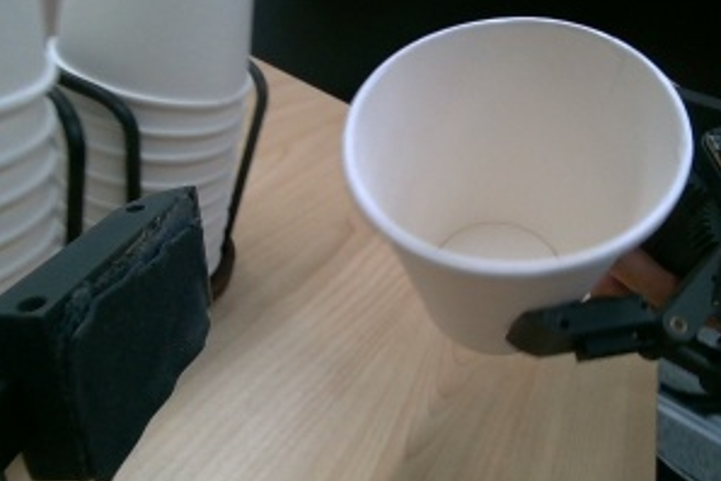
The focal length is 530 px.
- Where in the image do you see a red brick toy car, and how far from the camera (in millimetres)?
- I can't spot any red brick toy car.
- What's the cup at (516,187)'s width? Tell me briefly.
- About 89 millimetres across.
